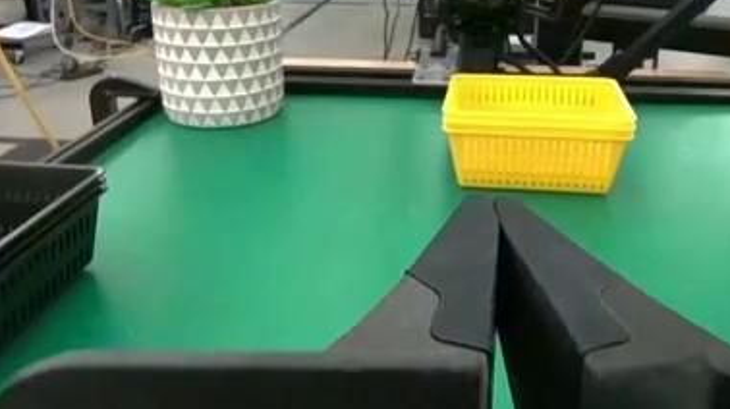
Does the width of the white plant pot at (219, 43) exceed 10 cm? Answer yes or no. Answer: Yes.
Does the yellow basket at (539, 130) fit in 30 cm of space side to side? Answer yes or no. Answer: Yes.
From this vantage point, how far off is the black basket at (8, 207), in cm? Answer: Its depth is about 41.9 cm.
